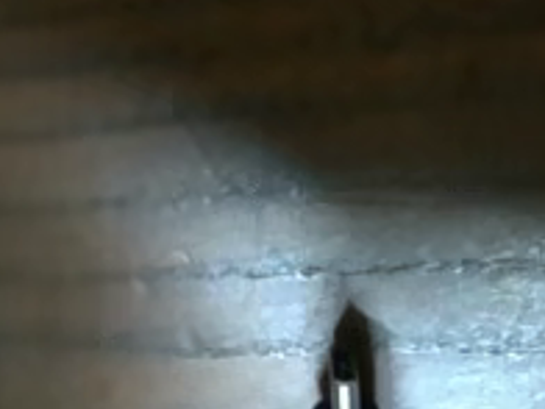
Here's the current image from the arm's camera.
Question: Tell me how far into the scene point (157, 296) sits, measured from the camera. (in m) Leave out the unit.
Answer: 0.083

Question: What's the range from the camera to point (34, 185) (m)? Leave out the unit.
Answer: 0.078

Question: Give an estimate of the distance between point (34, 185) and point (18, 48). (in m) Leave out the unit.
Answer: 0.012

Question: Please report the distance between the lens and point (279, 112). (in m) Leave out the unit.
Answer: 0.072

Question: I'd like the distance from the camera to point (479, 115). (in m) Leave out the unit.
Answer: 0.070

Question: How far from point (157, 296) is point (234, 326) (m)? Leave out the unit.
Answer: 0.008

Question: Distance of point (234, 326) from the lens (m)? Leave out the unit.
Answer: 0.083

Question: How far are point (279, 112) and point (246, 257) from each other (m)? Leave out the unit.
Answer: 0.014

